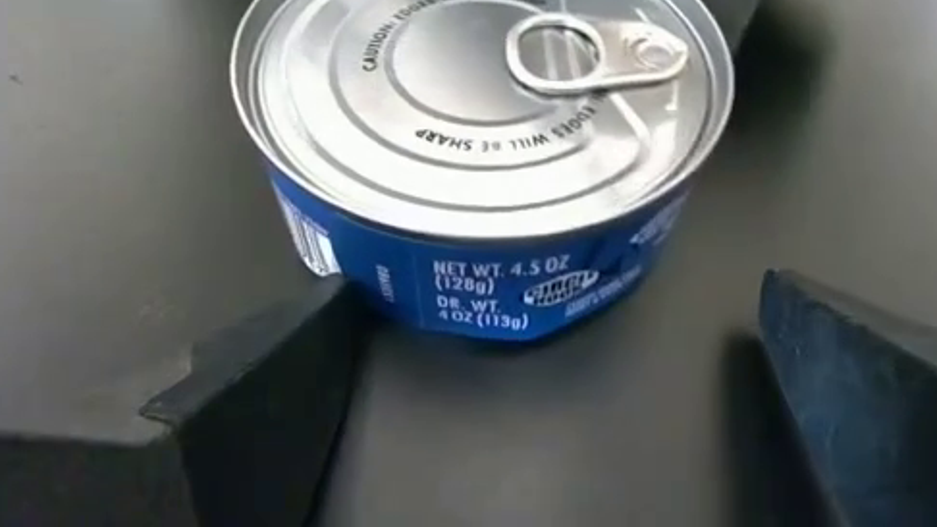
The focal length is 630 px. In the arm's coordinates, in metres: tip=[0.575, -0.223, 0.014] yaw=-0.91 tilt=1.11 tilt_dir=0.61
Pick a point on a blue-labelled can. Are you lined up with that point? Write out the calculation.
Blue-labelled can: pixel (486, 122)
Where the gripper would land if lowered vertically: (564, 294)
Offset right in the image ≈ -0.015 m
Offset up in the image ≈ 0.010 m
Image right, in the arm's axes = (cos(yaw), sin(yaw)) = (cos(-0.91), sin(-0.91)) = (0.614, -0.790)
Image up, in the arm's axes = (-sin(yaw), cos(yaw)) = (0.790, 0.614)
Move = offset right · image right + offset up · image up = -0.015 · (0.614, -0.790) + 0.010 · (0.790, 0.614) = (-0.001, 0.018) m
Goal = tip + move = (0.575, -0.223) + (-0.001, 0.018) = (0.574, -0.205) m
Length of the move = √((-0.001)² + 0.018²) = 0.018 m
Lined up (within 0.02 m)? 0.018 < 0.02, so yes
